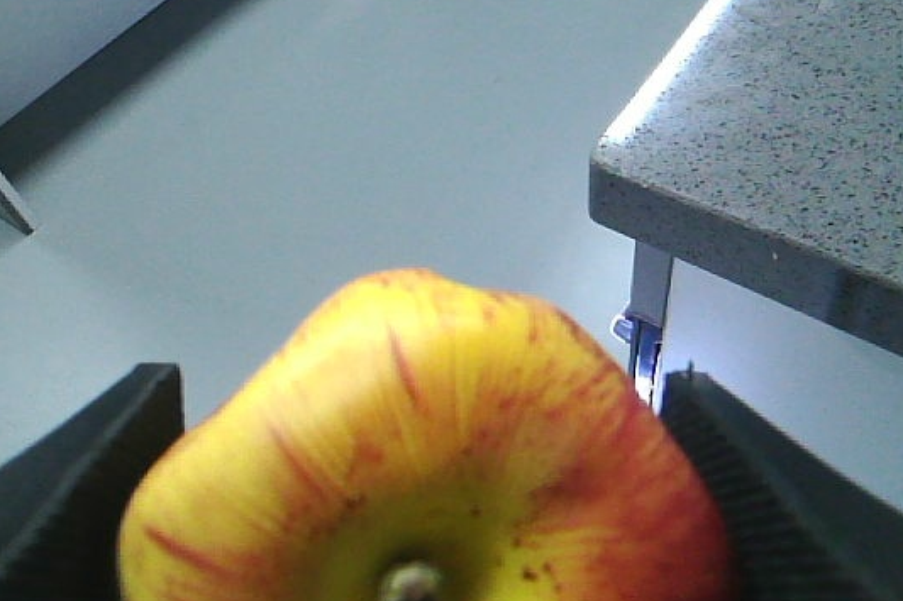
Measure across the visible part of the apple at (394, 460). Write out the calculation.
True size ≈ 5.7 cm
Edges: (160, 460), (686, 460)
Size in the image = 686 - 160 = 526 px
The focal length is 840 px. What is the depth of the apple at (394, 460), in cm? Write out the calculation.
Distance = focal length * true size / size in the image = 840 * 5.7 / 526 = 9.1 cm
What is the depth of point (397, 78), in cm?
167.4
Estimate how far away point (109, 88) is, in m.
1.78
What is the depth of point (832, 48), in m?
0.38
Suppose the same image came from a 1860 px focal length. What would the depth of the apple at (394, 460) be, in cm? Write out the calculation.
Distance = focal length * true size / size in the image = 1860 * 5.7 / 526 = 20.2 cm
